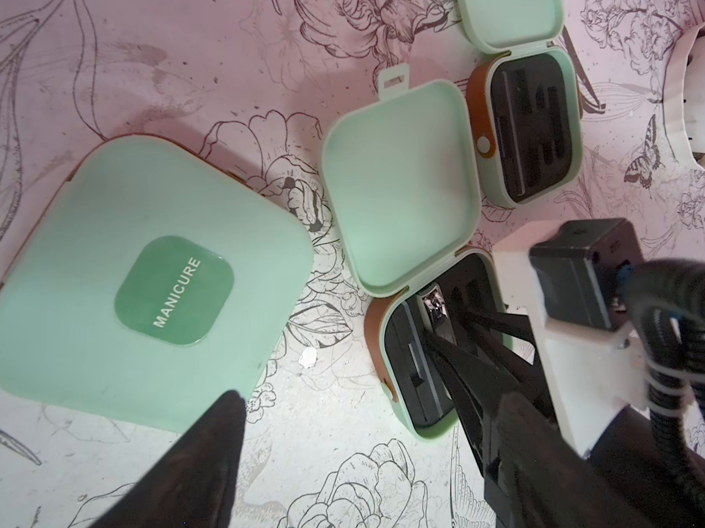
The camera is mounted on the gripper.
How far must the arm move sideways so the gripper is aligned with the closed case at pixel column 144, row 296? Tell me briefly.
Close to 3.8 inches left.

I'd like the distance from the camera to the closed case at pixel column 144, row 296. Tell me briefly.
Close to 5.8 inches.

